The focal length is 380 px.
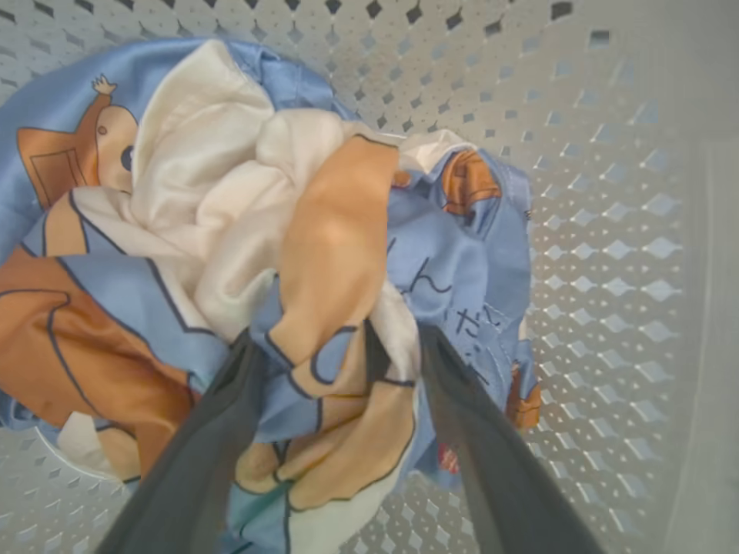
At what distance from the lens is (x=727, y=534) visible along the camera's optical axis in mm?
181

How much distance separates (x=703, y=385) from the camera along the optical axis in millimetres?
171

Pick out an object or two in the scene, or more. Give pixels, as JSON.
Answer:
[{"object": "clothes", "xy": [99, 254]}]

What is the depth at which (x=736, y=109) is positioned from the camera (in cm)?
15.8

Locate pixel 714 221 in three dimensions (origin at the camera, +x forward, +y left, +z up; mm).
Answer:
(164, -143, 23)

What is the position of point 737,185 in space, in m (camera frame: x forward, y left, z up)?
(0.162, -0.152, 0.038)

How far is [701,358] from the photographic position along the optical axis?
16.9 cm

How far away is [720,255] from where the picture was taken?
166 millimetres

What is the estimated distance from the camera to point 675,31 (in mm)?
146

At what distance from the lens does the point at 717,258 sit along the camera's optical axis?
0.547ft

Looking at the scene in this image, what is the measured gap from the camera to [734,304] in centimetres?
17.0
